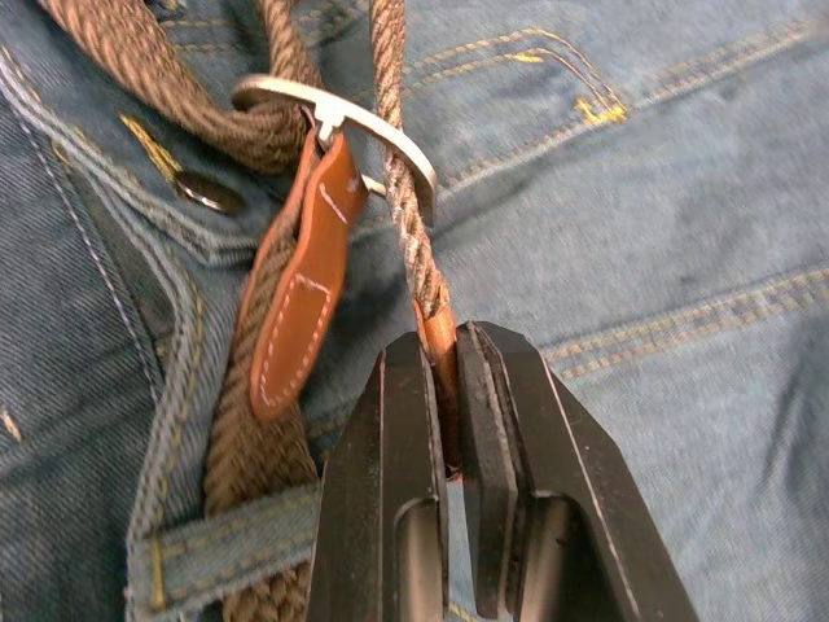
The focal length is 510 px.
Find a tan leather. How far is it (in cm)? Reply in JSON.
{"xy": [332, 191], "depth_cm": 9.4}
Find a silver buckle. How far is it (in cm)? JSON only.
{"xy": [332, 110], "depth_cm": 9.4}
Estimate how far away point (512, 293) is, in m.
0.143
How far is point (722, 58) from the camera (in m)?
0.177
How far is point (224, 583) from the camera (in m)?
0.074
